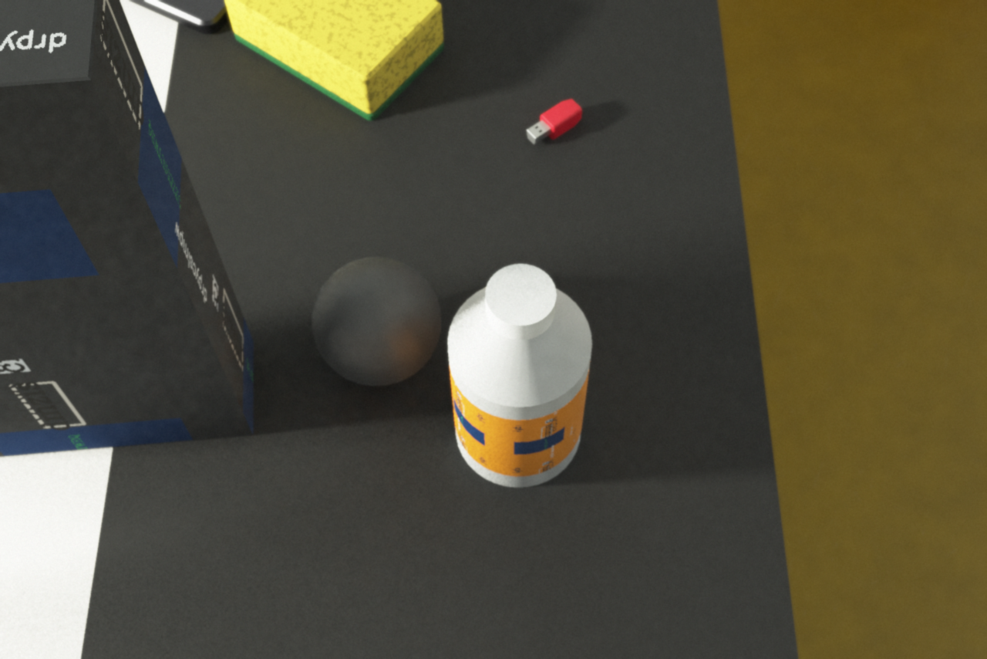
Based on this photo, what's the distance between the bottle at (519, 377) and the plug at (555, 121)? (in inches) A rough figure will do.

9 inches.

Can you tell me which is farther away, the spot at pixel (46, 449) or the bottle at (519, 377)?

The spot at pixel (46, 449).

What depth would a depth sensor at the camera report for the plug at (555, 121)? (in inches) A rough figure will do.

28 inches.

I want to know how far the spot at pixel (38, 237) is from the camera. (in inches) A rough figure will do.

18 inches.

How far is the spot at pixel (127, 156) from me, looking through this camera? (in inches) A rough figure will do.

17 inches.

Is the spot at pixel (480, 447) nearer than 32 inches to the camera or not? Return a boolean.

True

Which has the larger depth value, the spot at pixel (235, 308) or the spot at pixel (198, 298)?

The spot at pixel (235, 308).

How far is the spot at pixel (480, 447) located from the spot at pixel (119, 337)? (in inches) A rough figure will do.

7 inches.

